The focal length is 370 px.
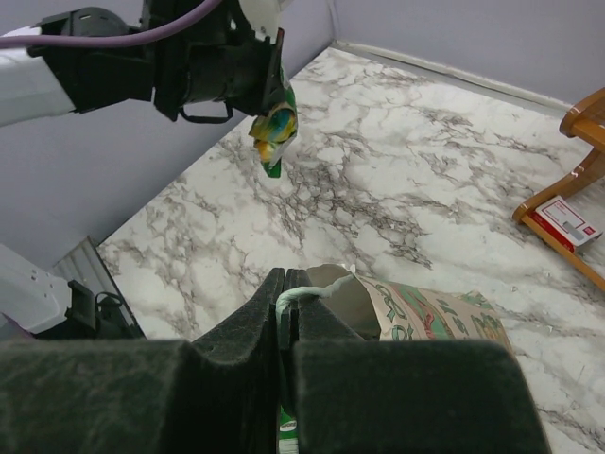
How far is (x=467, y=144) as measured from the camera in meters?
0.606

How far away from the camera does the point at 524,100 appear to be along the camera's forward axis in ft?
2.035

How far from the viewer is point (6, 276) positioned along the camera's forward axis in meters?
0.419

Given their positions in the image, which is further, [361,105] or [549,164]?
[361,105]

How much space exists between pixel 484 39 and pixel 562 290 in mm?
438

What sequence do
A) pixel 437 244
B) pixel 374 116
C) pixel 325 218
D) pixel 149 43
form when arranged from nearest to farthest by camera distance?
1. pixel 149 43
2. pixel 437 244
3. pixel 325 218
4. pixel 374 116

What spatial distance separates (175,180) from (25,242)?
0.311m

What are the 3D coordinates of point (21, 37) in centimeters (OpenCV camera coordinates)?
(-21.1, -14.3, 27.4)

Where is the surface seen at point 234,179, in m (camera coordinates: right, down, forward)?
(-0.138, -0.099, 0.744)

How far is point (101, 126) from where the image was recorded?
693 millimetres

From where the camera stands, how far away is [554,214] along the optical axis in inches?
18.50

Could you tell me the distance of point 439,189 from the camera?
0.576 m

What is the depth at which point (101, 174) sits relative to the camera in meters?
0.744

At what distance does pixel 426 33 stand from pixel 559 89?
0.260 meters

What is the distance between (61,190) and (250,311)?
77.1 centimetres

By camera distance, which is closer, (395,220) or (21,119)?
(21,119)

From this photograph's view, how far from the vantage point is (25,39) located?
274mm
